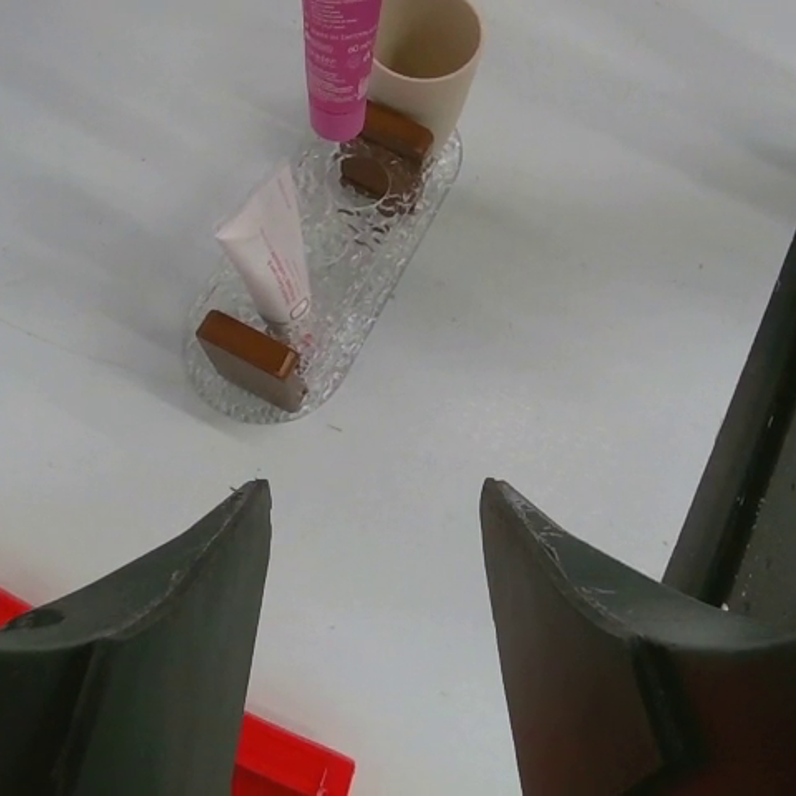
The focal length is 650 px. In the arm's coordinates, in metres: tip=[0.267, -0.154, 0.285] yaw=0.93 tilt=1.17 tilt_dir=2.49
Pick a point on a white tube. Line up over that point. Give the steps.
White tube: at (261, 239)
Spot straight below the gripper: (367, 553)
Gap right in the picture ≈ -0.052 m
Gap up in the picture ≈ 0.138 m
Picture right, in the arm's axes = (cos(yaw), sin(yaw)) = (cos(0.93), sin(0.93)) = (0.598, 0.802)
Picture up, in the arm's axes = (-sin(yaw), cos(yaw)) = (-0.802, 0.598)
Move = gap right × picture right + gap up × picture up = -0.052 × (0.598, 0.802) + 0.138 × (-0.802, 0.598) = (-0.142, 0.041) m
Target = tip + move = (0.267, -0.154) + (-0.142, 0.041) = (0.125, -0.113) m
Length of the move = √((-0.142)² + 0.041²) = 0.148 m
Lined up before moving (within 0.02 m)? 0.148 ≥ 0.02, so no
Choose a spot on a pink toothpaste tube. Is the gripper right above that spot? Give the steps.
Pink toothpaste tube: at (337, 25)
Spot straight below the gripper: (367, 553)
Gap right in the picture ≈ -0.014 m
Gap up in the picture ≈ 0.201 m
Picture right, in the arm's axes = (cos(yaw), sin(yaw)) = (cos(0.93), sin(0.93)) = (0.598, 0.802)
Picture up, in the arm's axes = (-sin(yaw), cos(yaw)) = (-0.802, 0.598)
Move = gap right × picture right + gap up × picture up = -0.014 × (0.598, 0.802) + 0.201 × (-0.802, 0.598) = (-0.170, 0.109) m
Target = tip + move = (0.267, -0.154) + (-0.170, 0.109) = (0.097, -0.045) m
Length of the move = √((-0.170)² + 0.109²) = 0.202 m
Lined up (within 0.02 m)? 0.202 ≥ 0.02, so no
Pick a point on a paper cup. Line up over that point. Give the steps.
Paper cup: at (430, 40)
Spot straight below the gripper: (367, 553)
Gap right in the picture ≈ 0.043 m
Gap up in the picture ≈ 0.342 m
Picture right, in the arm's axes = (cos(yaw), sin(yaw)) = (cos(0.93), sin(0.93)) = (0.598, 0.802)
Picture up, in the arm's axes = (-sin(yaw), cos(yaw)) = (-0.802, 0.598)
Move = gap right × picture right + gap up × picture up = 0.043 × (0.598, 0.802) + 0.342 × (-0.802, 0.598) = (-0.249, 0.239) m
Target = tip + move = (0.267, -0.154) + (-0.249, 0.239) = (0.018, 0.085) m
Length of the move = √((-0.249)² + 0.239²) = 0.345 m
Lined up before moving (within 0.02 m)? 0.345 ≥ 0.02, so no
